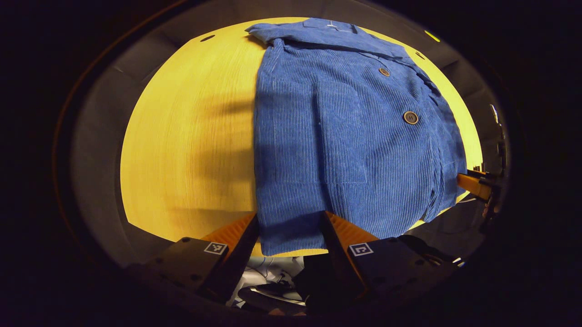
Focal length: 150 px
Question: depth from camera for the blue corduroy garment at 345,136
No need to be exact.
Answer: 0.15 meters

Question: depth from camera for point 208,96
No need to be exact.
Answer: 0.16 meters

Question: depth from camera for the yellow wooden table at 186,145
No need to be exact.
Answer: 0.16 meters

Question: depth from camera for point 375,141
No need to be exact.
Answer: 0.15 meters

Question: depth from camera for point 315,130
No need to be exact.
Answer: 0.15 meters

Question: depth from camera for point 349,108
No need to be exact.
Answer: 0.15 meters

